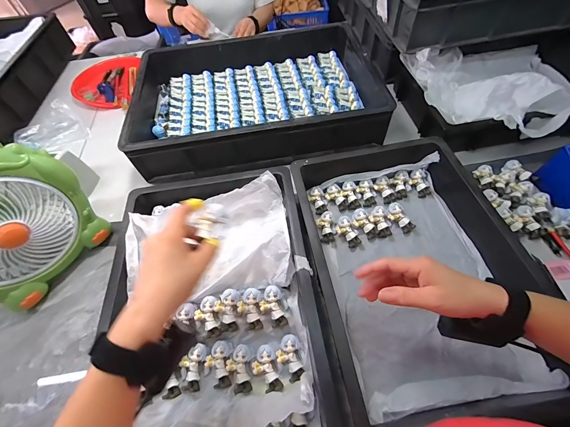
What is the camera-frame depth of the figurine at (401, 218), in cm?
52.1
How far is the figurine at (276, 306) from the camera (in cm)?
43.2
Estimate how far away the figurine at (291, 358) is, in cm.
40.4
